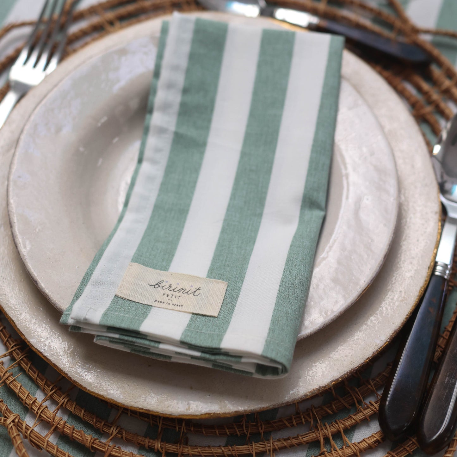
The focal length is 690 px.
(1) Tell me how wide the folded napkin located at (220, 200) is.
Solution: Around 111 mm.
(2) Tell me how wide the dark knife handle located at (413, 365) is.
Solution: Around 19 mm.
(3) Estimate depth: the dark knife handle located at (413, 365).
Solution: Around 376 mm.
